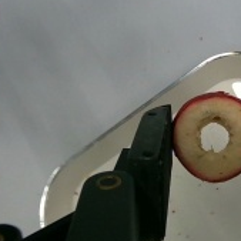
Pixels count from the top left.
Of the surface at (137,86) and the surface at (8,123), the lower depth value goes to the surface at (137,86).
Looking through the camera, the surface at (141,3) is about 8.3 inches away.
Comparing how far the surface at (123,201) and the surface at (6,199) are from the camera, the nearer is the surface at (123,201).
The surface at (221,97) appears at a camera distance of 3.2 inches.
The surface at (6,199) lies at a distance from the surface at (8,123) of about 2.0 inches.
Measured from the camera, the surface at (63,44) is 9.1 inches away.
A straight line from the surface at (123,201) to the surface at (141,3) would be 6.9 inches long.
The surface at (221,97) and the surface at (63,44) are 6.7 inches apart.
